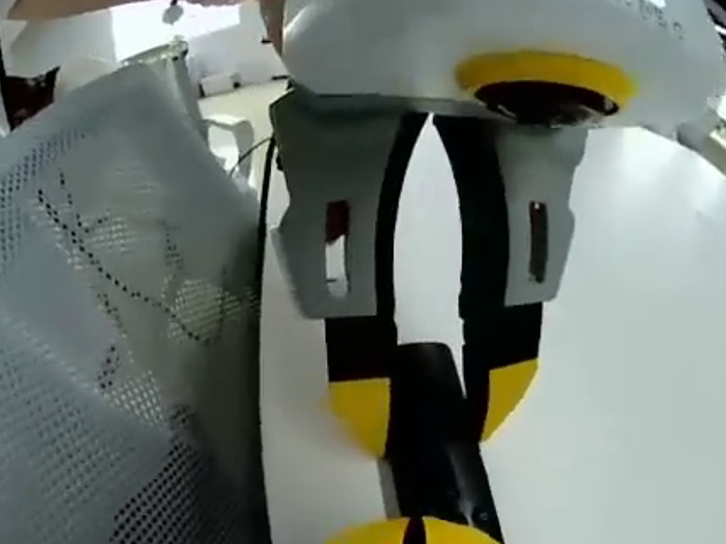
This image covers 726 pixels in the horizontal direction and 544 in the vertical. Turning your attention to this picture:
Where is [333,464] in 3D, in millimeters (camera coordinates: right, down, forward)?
(-14, 80, 136)

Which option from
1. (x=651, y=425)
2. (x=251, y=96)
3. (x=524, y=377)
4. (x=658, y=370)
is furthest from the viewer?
(x=251, y=96)

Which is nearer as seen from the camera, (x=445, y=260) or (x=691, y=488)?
(x=691, y=488)

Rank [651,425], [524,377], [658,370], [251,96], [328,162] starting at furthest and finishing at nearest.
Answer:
[251,96], [658,370], [651,425], [524,377], [328,162]

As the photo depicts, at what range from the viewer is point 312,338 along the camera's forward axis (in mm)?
185

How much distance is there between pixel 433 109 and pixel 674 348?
0.237m

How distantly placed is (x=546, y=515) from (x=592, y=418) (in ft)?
0.201

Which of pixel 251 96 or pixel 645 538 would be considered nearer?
pixel 645 538

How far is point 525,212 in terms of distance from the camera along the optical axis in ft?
0.332

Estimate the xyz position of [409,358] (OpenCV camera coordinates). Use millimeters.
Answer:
(22, 41, 164)

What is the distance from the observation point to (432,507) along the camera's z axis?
0.368 ft

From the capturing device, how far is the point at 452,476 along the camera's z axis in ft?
0.395

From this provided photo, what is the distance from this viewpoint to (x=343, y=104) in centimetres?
8.7

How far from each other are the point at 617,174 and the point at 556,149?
16.32 inches

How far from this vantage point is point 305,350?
18.0 centimetres

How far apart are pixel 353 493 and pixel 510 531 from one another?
0.070 m

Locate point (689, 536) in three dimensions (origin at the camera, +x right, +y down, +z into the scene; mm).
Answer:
(170, 130, 89)

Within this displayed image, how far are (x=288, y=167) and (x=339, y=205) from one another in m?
0.018

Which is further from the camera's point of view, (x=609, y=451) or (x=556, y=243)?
(x=609, y=451)

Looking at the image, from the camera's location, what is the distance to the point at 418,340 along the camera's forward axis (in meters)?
0.186

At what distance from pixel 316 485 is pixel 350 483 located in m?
0.015

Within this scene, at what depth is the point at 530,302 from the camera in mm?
112

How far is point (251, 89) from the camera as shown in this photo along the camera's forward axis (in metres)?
3.136
